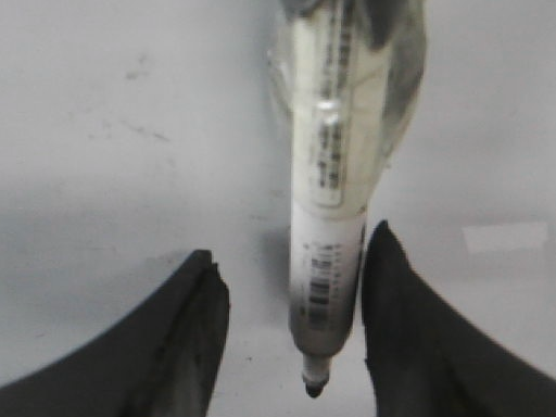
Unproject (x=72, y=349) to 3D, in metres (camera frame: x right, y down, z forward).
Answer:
(-0.057, 0.039, 0.155)

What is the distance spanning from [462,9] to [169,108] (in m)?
0.062

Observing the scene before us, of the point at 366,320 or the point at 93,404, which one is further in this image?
the point at 366,320

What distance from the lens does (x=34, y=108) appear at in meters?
0.114

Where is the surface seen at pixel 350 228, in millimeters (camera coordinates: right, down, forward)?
(14, 4, 103)

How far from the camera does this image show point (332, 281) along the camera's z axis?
0.110 m

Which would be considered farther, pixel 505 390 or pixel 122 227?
pixel 122 227

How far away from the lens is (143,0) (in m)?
0.100

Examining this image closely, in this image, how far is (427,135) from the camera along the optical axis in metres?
0.115

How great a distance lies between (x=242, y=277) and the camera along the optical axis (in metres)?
0.140

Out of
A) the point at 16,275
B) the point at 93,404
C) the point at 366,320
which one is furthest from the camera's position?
the point at 16,275

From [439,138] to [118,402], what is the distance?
0.082 m

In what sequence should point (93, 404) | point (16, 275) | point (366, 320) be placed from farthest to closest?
point (16, 275), point (366, 320), point (93, 404)

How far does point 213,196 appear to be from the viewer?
0.412 feet

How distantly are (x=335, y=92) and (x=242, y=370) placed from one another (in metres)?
0.101

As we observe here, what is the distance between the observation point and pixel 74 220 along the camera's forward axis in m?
0.130

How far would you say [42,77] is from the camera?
0.360 feet

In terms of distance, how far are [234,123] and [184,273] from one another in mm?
33

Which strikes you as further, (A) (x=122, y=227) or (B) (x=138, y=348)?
(A) (x=122, y=227)

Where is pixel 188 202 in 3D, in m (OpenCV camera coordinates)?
(-0.021, -0.001, 0.127)

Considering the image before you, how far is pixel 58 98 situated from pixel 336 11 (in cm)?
6.7

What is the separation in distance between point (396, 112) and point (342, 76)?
1.6cm

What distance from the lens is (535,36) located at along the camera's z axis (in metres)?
0.103
